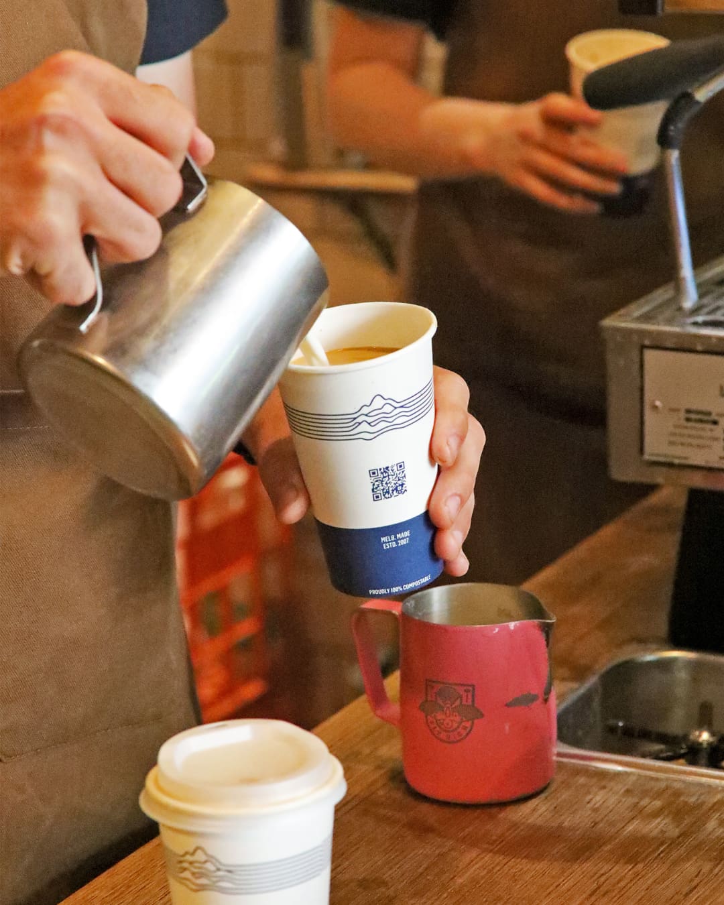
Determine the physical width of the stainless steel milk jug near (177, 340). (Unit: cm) 8.6 centimetres
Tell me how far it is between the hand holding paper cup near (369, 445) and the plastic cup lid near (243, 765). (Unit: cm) 14.7 centimetres
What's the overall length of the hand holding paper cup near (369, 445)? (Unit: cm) 12.8 centimetres
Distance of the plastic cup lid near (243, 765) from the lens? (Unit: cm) 76.9 centimetres
